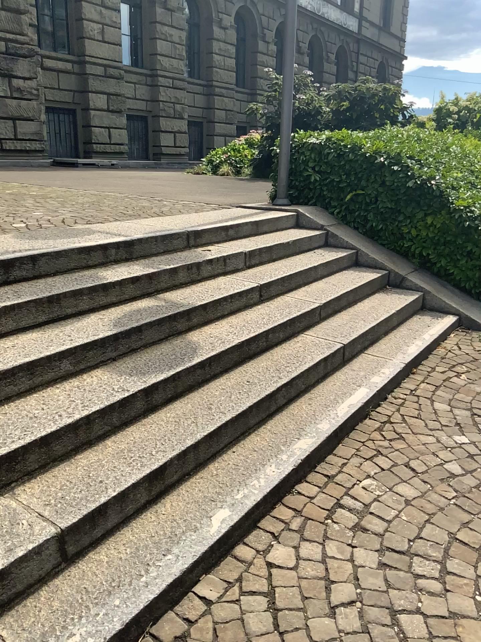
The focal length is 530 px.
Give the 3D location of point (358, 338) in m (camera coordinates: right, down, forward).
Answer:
(0.77, 0.16, 3.47)

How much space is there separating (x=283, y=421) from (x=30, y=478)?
1.23m

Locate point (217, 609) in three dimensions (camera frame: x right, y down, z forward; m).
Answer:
(-0.07, 0.95, 1.72)

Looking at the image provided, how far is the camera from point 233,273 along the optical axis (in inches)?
147

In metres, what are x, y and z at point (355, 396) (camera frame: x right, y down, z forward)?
(0.66, 0.47, 3.01)

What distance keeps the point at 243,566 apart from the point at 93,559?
52cm

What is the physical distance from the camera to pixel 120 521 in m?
1.89

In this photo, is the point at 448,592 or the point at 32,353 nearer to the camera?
the point at 448,592

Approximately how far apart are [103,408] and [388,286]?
3.02 meters

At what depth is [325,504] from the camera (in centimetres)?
223

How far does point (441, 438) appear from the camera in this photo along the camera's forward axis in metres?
2.80

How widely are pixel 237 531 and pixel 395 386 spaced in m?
1.71

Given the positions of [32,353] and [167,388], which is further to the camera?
[167,388]

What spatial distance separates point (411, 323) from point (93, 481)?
114 inches

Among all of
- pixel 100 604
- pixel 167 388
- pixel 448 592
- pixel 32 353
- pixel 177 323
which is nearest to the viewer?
pixel 100 604

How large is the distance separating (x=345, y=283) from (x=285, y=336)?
1068 mm

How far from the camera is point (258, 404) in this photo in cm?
258

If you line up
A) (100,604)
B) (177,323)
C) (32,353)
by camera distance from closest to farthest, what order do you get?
(100,604)
(32,353)
(177,323)

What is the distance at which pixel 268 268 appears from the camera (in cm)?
400

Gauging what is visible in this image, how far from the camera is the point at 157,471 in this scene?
2.01 meters

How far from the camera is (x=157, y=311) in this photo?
295 cm

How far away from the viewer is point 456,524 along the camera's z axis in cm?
218

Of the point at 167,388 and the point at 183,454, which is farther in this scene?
the point at 167,388
